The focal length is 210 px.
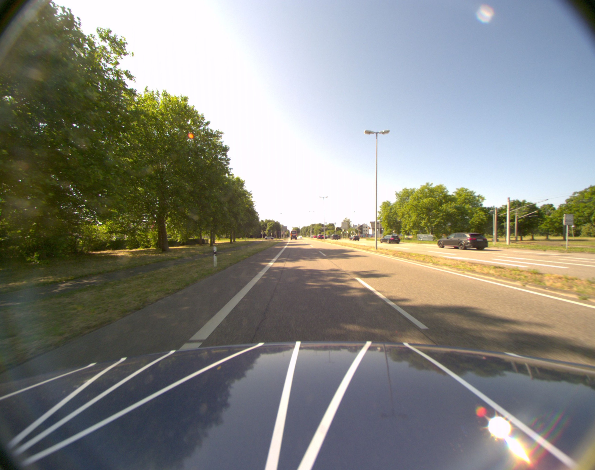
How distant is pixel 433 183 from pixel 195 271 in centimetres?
5870

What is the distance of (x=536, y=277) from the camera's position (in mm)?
6591

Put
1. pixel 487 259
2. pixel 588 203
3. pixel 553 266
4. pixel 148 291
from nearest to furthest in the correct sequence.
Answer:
pixel 148 291 < pixel 553 266 < pixel 487 259 < pixel 588 203

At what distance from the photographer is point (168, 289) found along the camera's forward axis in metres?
6.66

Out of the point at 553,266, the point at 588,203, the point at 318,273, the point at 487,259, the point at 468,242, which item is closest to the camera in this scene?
the point at 318,273

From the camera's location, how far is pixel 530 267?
956 centimetres

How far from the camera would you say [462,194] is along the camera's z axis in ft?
189

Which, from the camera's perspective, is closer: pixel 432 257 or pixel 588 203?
pixel 432 257

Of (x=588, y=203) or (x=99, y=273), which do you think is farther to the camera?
(x=588, y=203)

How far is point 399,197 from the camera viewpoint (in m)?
65.2

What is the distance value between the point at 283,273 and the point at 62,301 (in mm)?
6871

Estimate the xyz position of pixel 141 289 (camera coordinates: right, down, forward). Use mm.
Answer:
(-5181, 1726, 6913)

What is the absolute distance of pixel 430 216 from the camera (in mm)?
56525

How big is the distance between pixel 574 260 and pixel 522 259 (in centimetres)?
260

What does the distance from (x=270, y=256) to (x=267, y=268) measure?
627 centimetres

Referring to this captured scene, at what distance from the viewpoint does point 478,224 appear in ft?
175

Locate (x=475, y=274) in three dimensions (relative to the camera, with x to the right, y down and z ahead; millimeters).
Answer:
(6448, 1346, 7599)

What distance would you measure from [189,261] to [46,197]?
324 inches

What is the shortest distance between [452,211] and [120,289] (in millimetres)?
56417

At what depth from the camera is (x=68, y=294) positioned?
6.96 m

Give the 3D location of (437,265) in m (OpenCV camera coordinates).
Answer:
(6.47, 1.30, 9.72)

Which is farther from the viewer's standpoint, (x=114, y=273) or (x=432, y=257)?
(x=432, y=257)

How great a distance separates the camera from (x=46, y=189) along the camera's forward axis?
789 centimetres
